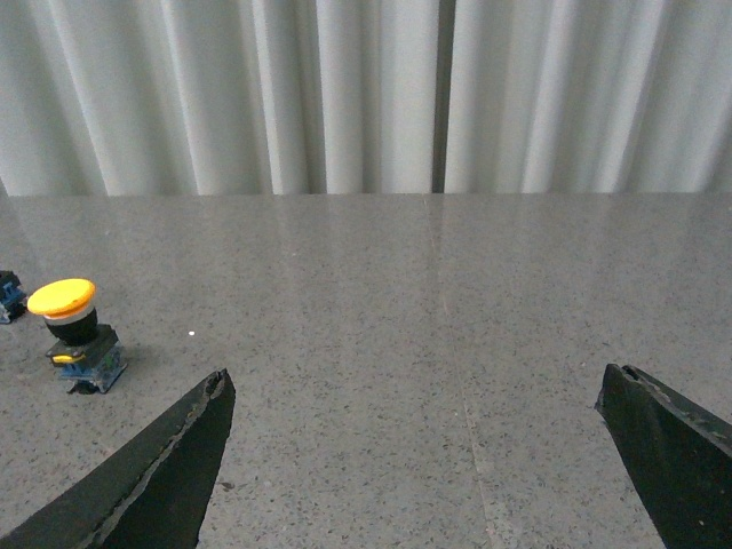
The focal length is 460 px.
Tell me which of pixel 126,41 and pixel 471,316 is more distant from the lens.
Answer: pixel 126,41
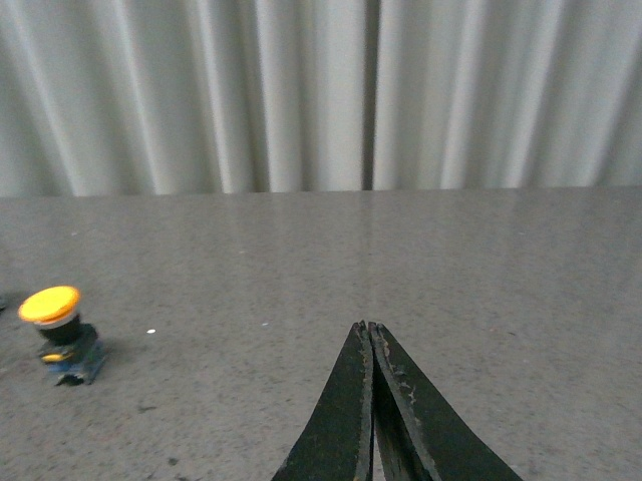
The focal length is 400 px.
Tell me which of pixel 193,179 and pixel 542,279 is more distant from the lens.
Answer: pixel 193,179
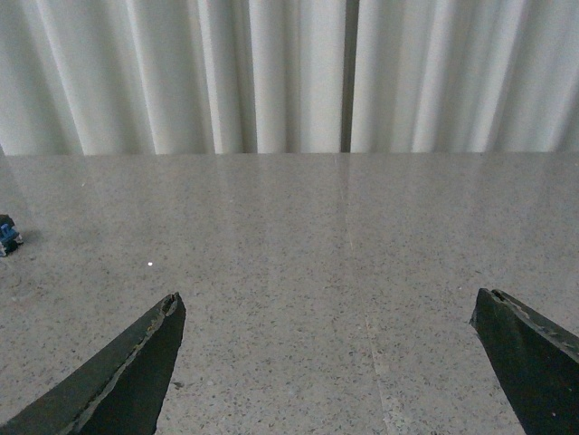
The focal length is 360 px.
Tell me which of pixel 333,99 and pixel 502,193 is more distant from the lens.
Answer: pixel 333,99
